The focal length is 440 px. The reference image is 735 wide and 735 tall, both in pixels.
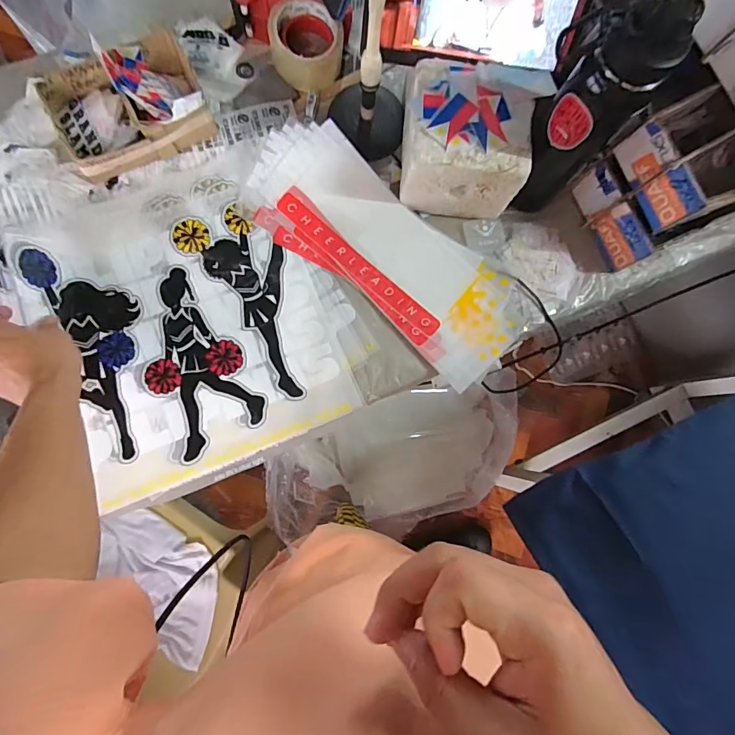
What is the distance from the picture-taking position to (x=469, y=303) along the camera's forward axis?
0.610 metres

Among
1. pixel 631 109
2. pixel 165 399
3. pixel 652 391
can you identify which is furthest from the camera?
pixel 652 391

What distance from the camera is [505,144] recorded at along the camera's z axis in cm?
52.0

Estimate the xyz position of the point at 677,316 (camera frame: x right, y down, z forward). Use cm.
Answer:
(96.0, -15.8, 135.8)

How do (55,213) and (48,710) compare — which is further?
(55,213)

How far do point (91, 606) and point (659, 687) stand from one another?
53.9cm

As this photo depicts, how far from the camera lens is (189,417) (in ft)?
1.816

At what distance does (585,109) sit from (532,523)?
43.6 centimetres

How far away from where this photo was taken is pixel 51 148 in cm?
60.2

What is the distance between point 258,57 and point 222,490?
1.086 m

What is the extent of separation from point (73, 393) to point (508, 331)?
519 millimetres

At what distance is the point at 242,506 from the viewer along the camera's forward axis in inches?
51.41

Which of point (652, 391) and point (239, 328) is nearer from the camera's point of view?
point (239, 328)

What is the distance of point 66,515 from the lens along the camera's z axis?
34.5 cm

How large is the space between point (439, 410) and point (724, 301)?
885mm

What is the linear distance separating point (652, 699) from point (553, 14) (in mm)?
755

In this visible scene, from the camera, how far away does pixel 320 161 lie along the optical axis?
23.24 inches

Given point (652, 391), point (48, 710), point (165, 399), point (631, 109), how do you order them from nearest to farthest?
1. point (48, 710)
2. point (631, 109)
3. point (165, 399)
4. point (652, 391)

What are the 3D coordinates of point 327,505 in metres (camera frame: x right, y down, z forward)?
(-0.089, 0.311, 0.992)

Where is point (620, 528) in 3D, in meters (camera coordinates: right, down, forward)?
(0.261, 0.166, 0.453)

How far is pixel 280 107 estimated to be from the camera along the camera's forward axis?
2.045ft

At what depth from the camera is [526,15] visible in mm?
512

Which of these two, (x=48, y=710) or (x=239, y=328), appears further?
(x=239, y=328)
